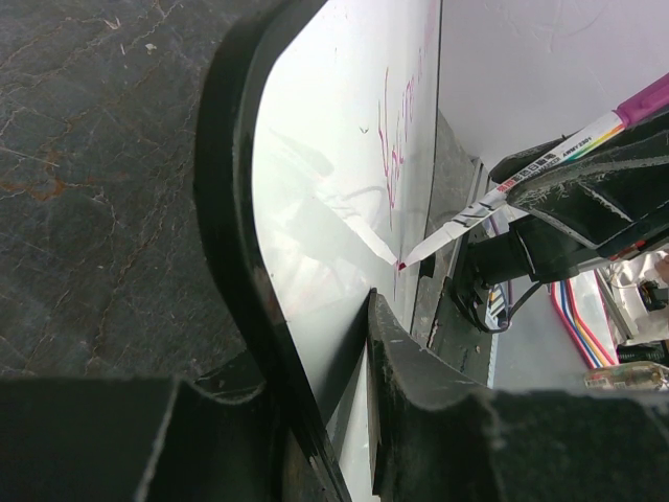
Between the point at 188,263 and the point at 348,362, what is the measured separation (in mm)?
160

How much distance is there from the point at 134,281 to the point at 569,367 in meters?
0.81

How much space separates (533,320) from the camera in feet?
2.34

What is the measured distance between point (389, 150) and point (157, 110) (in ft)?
0.59

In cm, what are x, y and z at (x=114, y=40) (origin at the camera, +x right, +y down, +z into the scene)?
(-14.7, -13.7, 26.3)

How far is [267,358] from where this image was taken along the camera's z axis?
0.07 m

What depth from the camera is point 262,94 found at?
6.8 cm

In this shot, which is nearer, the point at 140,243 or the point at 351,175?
the point at 351,175

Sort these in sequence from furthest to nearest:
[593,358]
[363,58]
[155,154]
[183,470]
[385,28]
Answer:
1. [593,358]
2. [155,154]
3. [385,28]
4. [363,58]
5. [183,470]

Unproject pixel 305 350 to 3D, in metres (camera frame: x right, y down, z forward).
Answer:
(-0.007, 0.021, 0.087)

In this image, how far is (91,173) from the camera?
0.732ft

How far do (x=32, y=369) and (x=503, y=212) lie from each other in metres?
0.74

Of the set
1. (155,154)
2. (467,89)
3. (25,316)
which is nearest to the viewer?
(25,316)

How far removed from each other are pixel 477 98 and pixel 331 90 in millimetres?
715

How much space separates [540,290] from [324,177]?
0.83m

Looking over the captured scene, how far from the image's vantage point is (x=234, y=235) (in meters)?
0.06

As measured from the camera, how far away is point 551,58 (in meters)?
0.66

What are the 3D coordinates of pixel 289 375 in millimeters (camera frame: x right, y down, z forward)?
(-10, 23, 75)

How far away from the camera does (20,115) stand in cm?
20.6

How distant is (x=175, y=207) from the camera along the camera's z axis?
0.837 feet

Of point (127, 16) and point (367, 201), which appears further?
point (127, 16)

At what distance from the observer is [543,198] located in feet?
0.67

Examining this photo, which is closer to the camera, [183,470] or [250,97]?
[183,470]
